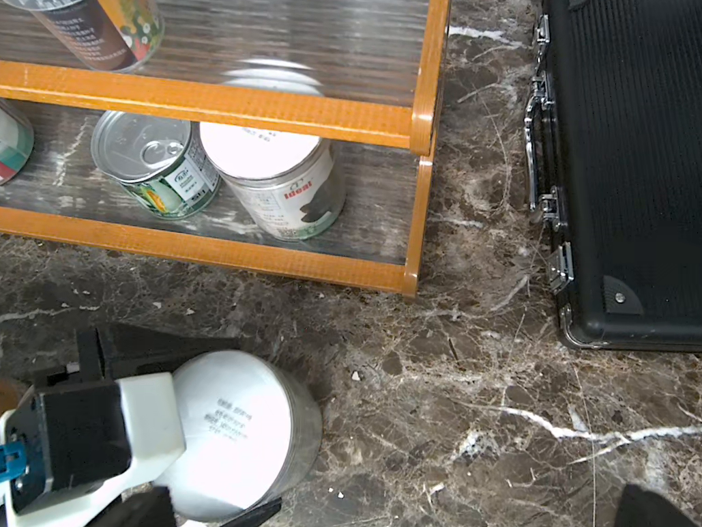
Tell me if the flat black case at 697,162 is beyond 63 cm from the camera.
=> Nope
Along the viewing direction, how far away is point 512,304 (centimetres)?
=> Somewhere near 36.4 cm.
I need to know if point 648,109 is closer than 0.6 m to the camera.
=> Yep
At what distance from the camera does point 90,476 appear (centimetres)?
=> Roughly 19.7 cm.
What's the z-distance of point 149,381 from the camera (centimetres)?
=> It's 23.1 cm away.
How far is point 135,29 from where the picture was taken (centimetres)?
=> Point 135,29 sits about 26.1 cm away.
